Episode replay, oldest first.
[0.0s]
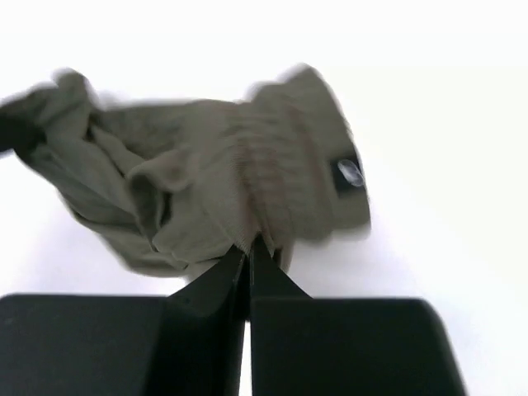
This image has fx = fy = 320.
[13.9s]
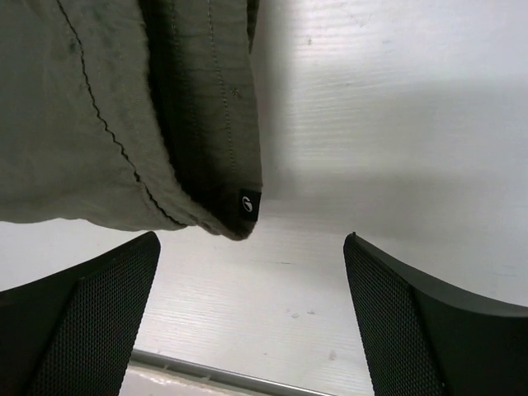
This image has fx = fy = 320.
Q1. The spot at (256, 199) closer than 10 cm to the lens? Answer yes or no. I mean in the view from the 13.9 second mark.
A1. no

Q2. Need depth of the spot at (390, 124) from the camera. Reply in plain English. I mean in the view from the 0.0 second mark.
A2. I'd say 37.3 cm.

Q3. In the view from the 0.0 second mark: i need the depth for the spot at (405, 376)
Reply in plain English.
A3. Roughly 2.9 cm from the viewpoint.

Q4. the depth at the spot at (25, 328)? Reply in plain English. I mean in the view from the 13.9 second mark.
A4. 6.8 cm or so.

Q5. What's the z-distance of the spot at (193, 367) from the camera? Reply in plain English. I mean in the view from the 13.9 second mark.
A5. Its depth is about 37.4 cm.

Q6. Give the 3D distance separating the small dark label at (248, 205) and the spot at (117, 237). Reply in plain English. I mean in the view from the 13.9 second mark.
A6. ~17.2 cm

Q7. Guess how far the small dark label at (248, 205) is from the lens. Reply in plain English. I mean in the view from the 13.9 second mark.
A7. Somewhere near 19.6 cm.

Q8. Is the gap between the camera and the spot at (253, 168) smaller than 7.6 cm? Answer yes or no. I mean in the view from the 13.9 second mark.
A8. no

